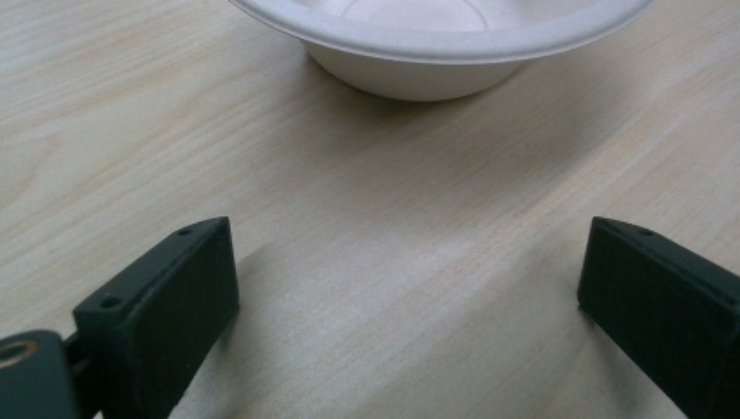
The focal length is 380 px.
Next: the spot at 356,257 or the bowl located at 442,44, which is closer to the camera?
In the comparison between the spot at 356,257 and the bowl located at 442,44, the closer to the camera is the bowl located at 442,44.
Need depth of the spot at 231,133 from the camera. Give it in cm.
Along the camera's viewing axis, the spot at 231,133 is 12.9 cm out.
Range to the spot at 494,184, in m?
Along the camera's viewing axis, the spot at 494,184 is 0.121 m out.
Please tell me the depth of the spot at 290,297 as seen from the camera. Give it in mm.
Seen from the camera, the spot at 290,297 lies at a depth of 103 mm.
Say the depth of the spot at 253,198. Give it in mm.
From the lens, the spot at 253,198 is about 118 mm away.
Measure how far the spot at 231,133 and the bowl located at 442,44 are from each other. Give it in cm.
The straight-line distance between the spot at 231,133 and the bowl located at 442,44 is 7.8 cm.
